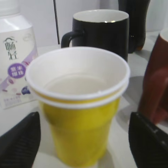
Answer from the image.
### What's the distance from my viewpoint to the yellow cup seen at (79, 116)? Reply in plain English.
Relative to the camera, the yellow cup seen at (79, 116) sits at a depth of 0.101 metres.

### The spot at pixel (18, 73) or the spot at pixel (83, 117), which one's closer? Reply in plain English.
Comparing the spot at pixel (83, 117) and the spot at pixel (18, 73), the smaller distance from the camera belongs to the spot at pixel (83, 117).

### Roughly how far is the yellow cup seen at (79, 116) from the spot at pixel (93, 77) in the actual scene? Reply in plain English.
The segment joining the yellow cup seen at (79, 116) and the spot at pixel (93, 77) has a length of 0.055 metres.

### Is it the case that the spot at pixel (138, 149) lies farther from the camera than the spot at pixel (93, 77)?
no

